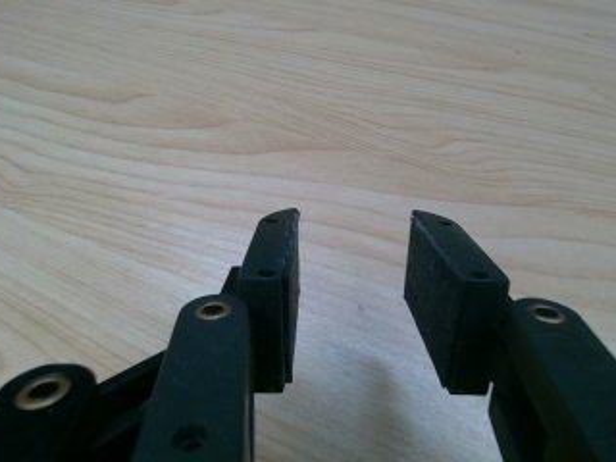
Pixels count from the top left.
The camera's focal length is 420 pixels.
> Tell me if point column 514, row 151 is nearer to the camera than 26 centimetres. Yes or no?
yes
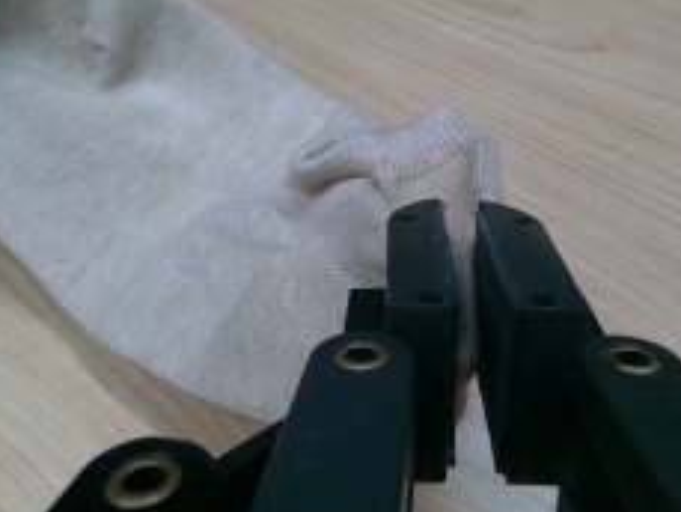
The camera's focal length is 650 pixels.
> Tell me if point column 7, row 171 is nearer to the camera than 7 centimetres. Yes or no?
no
